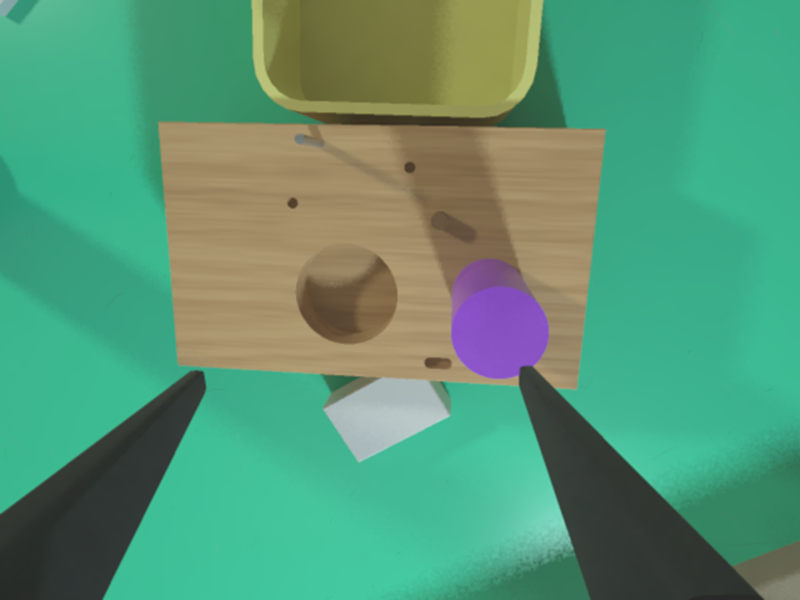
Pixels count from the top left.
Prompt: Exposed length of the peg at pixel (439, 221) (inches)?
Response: 0.4

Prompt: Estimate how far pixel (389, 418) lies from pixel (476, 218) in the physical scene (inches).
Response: 5.6

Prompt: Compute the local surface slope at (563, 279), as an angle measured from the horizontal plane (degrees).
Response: 0

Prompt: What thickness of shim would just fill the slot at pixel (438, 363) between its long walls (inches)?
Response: 0.2

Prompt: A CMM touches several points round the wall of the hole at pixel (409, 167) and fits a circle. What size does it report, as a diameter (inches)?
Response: 0.2

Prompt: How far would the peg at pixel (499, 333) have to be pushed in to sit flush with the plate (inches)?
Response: 2.4

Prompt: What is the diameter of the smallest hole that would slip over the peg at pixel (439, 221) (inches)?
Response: 0.3

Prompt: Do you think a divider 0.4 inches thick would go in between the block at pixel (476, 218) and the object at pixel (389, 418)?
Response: No.

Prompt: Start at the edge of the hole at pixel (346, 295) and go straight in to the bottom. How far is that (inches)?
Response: 0.8

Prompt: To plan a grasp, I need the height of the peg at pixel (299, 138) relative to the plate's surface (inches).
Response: 1.3

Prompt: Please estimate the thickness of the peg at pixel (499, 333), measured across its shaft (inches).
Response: 1.3

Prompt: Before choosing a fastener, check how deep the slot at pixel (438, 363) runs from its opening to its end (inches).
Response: 0.2

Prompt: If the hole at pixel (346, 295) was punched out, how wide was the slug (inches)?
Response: 2.0

